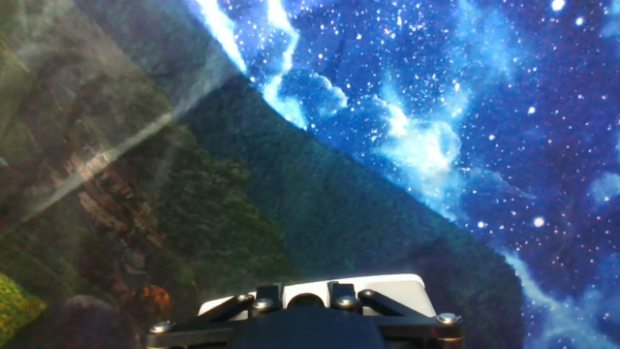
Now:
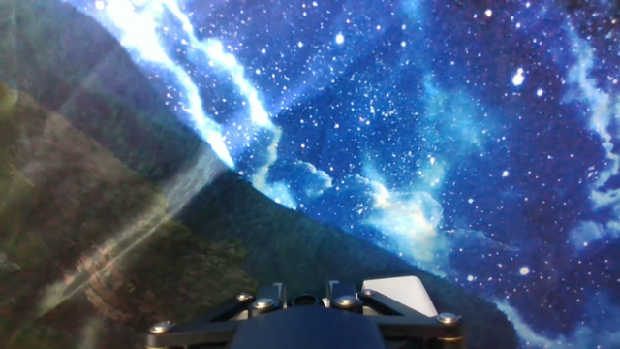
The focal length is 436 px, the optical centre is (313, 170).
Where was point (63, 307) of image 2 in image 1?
[51, 212]
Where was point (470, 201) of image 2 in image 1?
[491, 137]
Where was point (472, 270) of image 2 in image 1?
[483, 216]
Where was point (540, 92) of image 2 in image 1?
[579, 21]
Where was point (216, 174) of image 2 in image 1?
[226, 77]
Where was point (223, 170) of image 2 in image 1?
[233, 73]
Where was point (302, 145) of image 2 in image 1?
[320, 56]
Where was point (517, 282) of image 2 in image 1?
[530, 234]
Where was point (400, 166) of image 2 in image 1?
[422, 90]
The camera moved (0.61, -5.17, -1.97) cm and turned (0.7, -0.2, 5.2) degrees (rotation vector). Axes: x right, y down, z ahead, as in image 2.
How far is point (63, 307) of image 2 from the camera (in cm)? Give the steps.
Same point in image 1: (51, 212)
Lens distortion: small
Without the rotation = (51, 212) rotated by (-0.7, 0.2, -5.2) degrees = (58, 241)
Parallax in y = 241 − 307 = -66 px
Pixels from centre = 241 − 170 = 71 px
Depth = (focal length × move down − pixels from centre × move ahead) / parallax = (436 × (-5.17) − 71 × (-1.97)) / (-66) = (-2254.12 − (-139.87)) / (-66) = -2114.25 / (-66) = 32.0 cm
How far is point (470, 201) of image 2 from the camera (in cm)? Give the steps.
Same point in image 1: (491, 137)
Lens distortion: small
Without the rotation = (491, 137) rotated by (-0.7, 0.2, -5.2) degrees = (489, 126)
Parallax in y = 126 − 201 = -75 px
Pixels from centre = 126 − 170 = -44 px
Depth = (focal length × move down − pixels from centre × move ahead) / parallax = (436 × (-5.17) − (-44) × (-1.97)) / (-75) = (-2254.12 − 86.68) / (-75) = -2340.8 / (-75) = 31.2 cm
